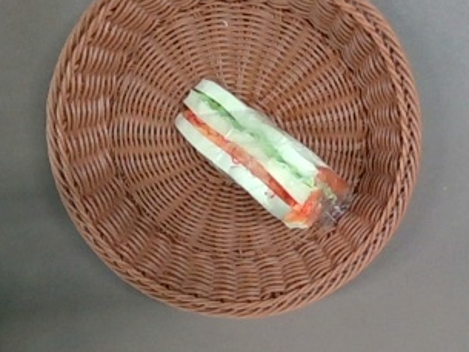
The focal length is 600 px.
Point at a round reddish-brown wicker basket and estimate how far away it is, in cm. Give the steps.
Pixel: (256, 19)
Opposite edges: (48, 129), (420, 129)
Apparent size = 420 − 48 = 372 px
True size ≈ 29.0 cm
Distance = focal length × true size ÷ apparent size = 600 × 29.0 ÷ 372 = 46.8 cm
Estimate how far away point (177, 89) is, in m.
0.49
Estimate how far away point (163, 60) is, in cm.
48.8
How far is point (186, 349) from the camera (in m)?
0.58
